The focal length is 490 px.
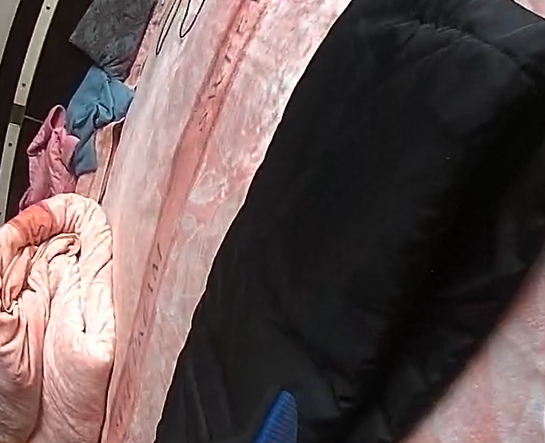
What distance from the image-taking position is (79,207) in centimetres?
125.3

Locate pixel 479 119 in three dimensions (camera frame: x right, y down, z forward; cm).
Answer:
(6.7, -3.5, 15.0)

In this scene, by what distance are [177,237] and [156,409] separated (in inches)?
8.81

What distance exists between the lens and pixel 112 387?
37.28 inches

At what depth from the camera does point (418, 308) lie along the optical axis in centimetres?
18.3

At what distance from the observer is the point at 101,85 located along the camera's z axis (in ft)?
5.302

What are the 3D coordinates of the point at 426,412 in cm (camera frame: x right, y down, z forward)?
(6.1, 7.9, 18.5)

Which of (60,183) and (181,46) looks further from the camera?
(60,183)

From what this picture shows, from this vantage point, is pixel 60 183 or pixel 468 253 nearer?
pixel 468 253

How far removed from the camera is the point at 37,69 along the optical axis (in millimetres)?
1785

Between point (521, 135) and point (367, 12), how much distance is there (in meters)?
0.135

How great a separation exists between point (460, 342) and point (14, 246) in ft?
3.766

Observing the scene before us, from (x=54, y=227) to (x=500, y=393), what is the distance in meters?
1.225

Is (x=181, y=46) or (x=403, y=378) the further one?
(x=181, y=46)

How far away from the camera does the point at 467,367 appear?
0.566 ft

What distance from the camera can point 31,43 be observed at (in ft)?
5.712

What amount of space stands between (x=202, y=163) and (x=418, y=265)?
43.1 centimetres

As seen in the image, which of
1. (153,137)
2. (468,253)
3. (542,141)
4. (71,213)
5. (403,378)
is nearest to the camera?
(542,141)

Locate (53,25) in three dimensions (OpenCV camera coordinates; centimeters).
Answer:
(-92.7, -77.5, 172.2)

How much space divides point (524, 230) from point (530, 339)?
0.039 metres

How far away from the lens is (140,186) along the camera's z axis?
0.942m

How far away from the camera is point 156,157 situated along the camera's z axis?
33.55 inches

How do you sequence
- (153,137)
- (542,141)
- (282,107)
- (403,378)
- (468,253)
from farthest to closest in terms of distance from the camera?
1. (153,137)
2. (282,107)
3. (403,378)
4. (468,253)
5. (542,141)
